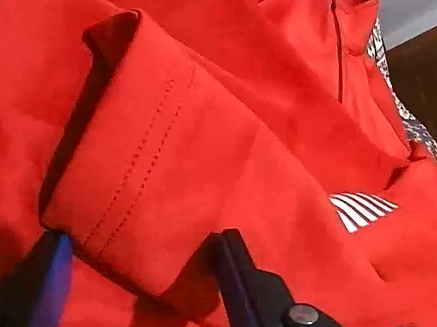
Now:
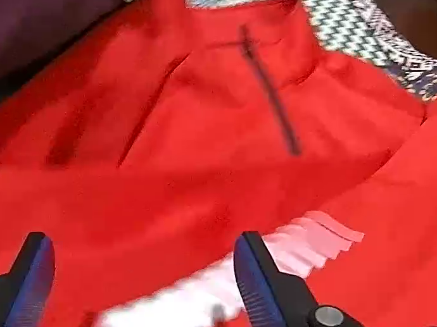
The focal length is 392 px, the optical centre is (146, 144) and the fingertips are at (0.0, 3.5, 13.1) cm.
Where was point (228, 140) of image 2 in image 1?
[313, 57]
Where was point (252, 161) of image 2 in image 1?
[319, 84]
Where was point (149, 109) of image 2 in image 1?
out of view
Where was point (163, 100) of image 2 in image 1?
out of view
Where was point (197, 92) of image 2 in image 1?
[312, 3]
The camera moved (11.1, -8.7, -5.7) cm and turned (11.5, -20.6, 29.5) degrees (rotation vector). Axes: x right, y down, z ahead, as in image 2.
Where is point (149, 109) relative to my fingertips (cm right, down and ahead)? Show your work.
In image 1: out of view, so can't triangulate
Estimated depth: about 26.5 cm
Right of the camera = (x - centre x) * depth / focal length = (149 - 146) * 26.5 / 392 = 0.2 cm
Down from the camera = (y - centre y) * depth / focal length = (109 - 144) * 26.5 / 392 = -2.4 cm
Offset = (right, down, depth) - fingertips = (0.2, -2.4, 26.5) - (0.0, 3.5, 13.1) = (0.2, -5.9, 13.4) cm
If I closed now, would that point be between the fingertips? no
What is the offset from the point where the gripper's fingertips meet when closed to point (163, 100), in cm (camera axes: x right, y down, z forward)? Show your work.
In image 1: out of view, so can't triangulate
Estimated depth: about 27.4 cm
Right of the camera = (x - centre x) * depth / focal length = (163 - 146) * 27.4 / 392 = 1.2 cm
Down from the camera = (y - centre y) * depth / focal length = (100 - 144) * 27.4 / 392 = -3.1 cm
Offset = (right, down, depth) - fingertips = (1.2, -3.1, 27.4) - (0.0, 3.5, 13.1) = (1.2, -6.6, 14.3) cm
If I closed now, would that point be between the fingertips? no
